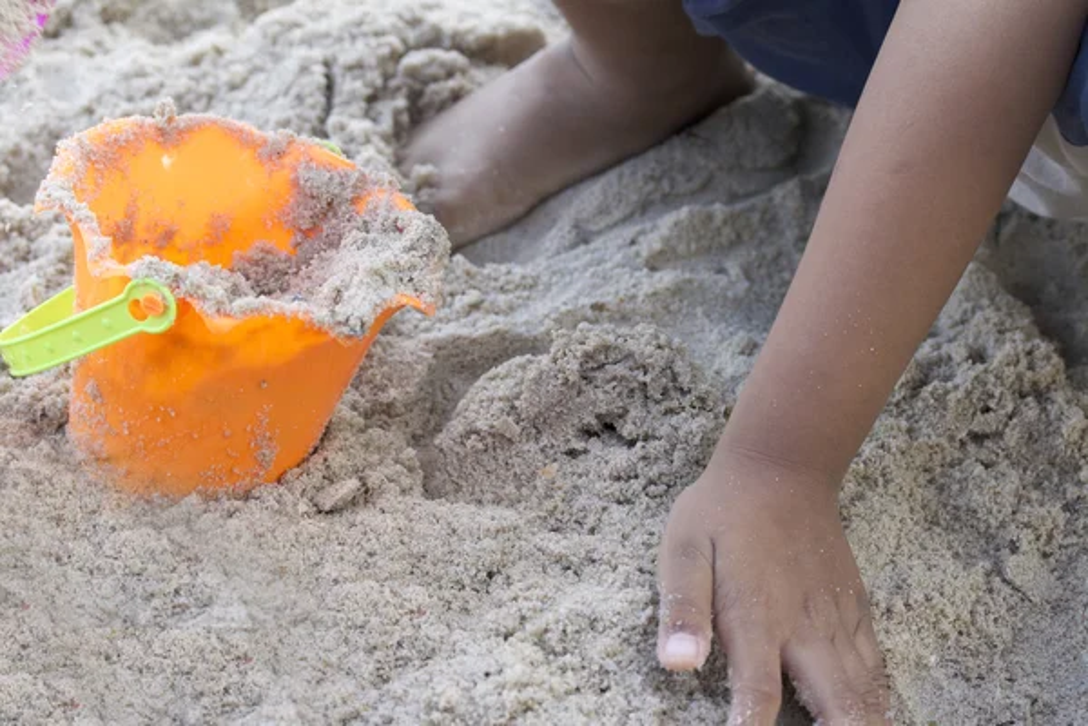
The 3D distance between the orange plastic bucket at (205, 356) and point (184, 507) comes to 62 mm.
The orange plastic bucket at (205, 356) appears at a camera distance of 667 mm.
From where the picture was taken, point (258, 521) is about 694 mm away.
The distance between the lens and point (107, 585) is 670 mm.
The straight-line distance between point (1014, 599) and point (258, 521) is 275 mm.
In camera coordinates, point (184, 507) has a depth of 696 mm.
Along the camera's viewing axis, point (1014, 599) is 710 mm out.
